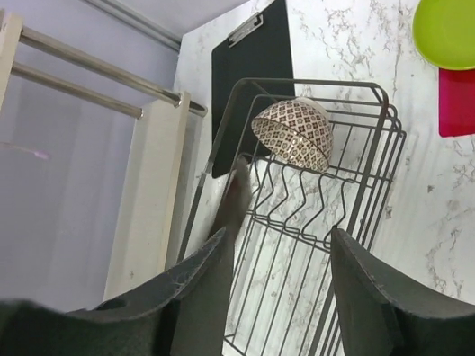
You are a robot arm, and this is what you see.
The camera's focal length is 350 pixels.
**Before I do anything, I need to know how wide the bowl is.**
Somewhere near 9.8 cm.

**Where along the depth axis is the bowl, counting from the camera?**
Maybe 40.2 cm.

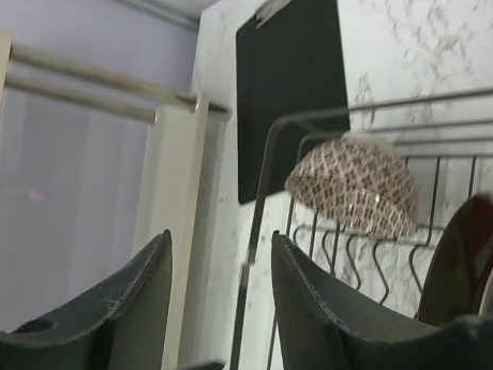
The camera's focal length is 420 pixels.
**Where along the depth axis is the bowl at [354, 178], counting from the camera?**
Maybe 31.1 cm.

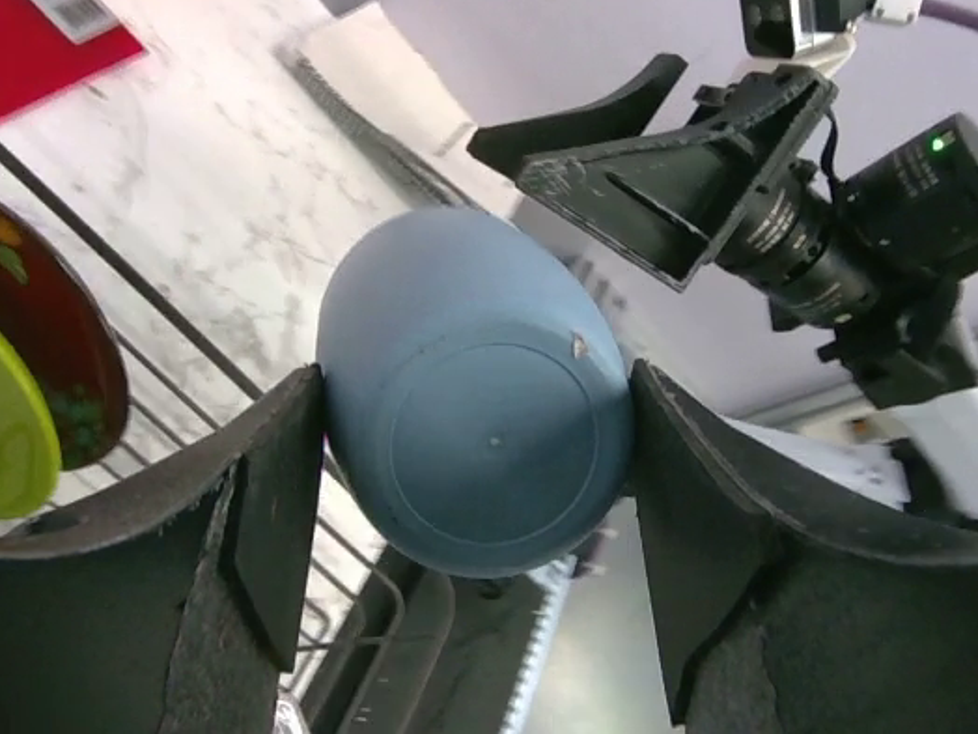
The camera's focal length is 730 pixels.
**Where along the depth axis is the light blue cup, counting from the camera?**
Maybe 12.5 cm.

